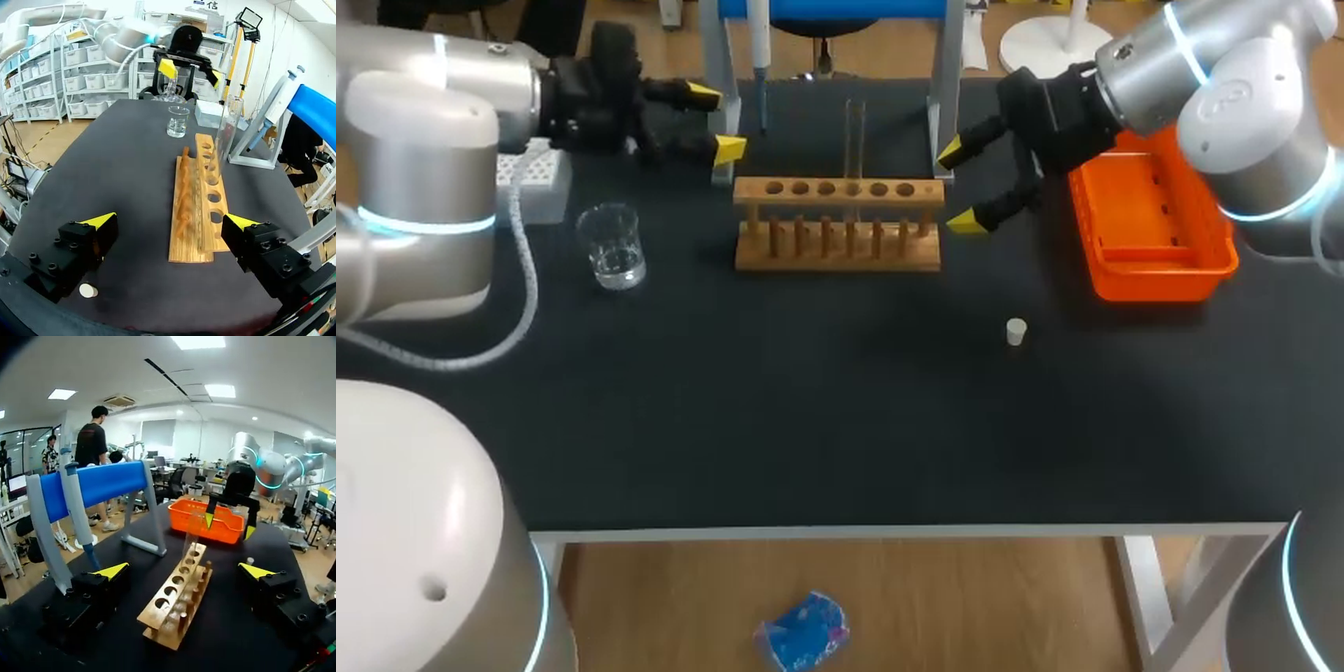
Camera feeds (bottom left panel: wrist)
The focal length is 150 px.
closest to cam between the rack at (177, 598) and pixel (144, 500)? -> That's the rack at (177, 598).
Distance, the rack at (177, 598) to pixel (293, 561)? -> About 47.9 cm apart.
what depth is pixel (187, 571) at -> It's about 27.4 cm away.
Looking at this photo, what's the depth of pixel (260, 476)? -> It's about 41.6 cm away.
